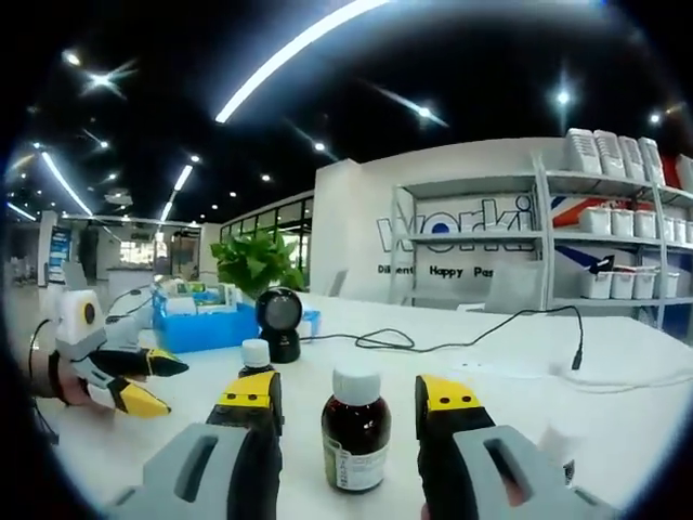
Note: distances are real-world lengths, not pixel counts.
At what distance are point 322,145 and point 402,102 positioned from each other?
1332 mm

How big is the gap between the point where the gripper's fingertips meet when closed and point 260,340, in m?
0.143

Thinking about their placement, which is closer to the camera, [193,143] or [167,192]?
[193,143]

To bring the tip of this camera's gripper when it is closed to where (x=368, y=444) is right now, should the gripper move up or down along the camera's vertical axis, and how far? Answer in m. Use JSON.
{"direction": "down", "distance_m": 0.055}

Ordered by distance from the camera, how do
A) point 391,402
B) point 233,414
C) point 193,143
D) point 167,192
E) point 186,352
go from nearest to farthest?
1. point 233,414
2. point 391,402
3. point 186,352
4. point 193,143
5. point 167,192

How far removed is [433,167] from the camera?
2.585 m

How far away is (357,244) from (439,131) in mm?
1930

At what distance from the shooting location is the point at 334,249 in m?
3.259

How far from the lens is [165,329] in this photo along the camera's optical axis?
0.316 m

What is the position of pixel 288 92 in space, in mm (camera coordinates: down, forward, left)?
(-1960, 1938, 753)

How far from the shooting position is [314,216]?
3.556m

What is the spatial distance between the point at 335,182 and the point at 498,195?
2.295m

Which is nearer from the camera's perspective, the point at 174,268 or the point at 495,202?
the point at 495,202

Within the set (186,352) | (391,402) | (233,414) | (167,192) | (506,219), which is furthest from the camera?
(167,192)

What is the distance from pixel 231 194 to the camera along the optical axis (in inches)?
190.26

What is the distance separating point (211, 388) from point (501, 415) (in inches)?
15.29

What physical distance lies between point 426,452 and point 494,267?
8.389 feet

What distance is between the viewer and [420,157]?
8.833ft

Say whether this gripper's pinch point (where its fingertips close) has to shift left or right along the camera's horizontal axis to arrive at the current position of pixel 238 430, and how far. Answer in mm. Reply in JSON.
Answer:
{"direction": "left", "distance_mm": 49}

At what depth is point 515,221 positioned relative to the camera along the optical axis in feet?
6.576

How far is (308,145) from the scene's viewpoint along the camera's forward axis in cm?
312.7

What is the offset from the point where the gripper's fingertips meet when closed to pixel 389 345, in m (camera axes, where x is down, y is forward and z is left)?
(0.120, 0.368, -0.064)

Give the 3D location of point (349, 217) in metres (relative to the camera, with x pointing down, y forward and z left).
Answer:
(-0.697, 3.127, 0.091)

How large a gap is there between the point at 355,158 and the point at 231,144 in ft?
6.637

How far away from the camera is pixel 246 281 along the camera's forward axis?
0.688 meters

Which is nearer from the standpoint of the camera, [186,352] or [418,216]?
[186,352]

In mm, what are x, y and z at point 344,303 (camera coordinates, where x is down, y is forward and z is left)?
(174, 1091, 52)
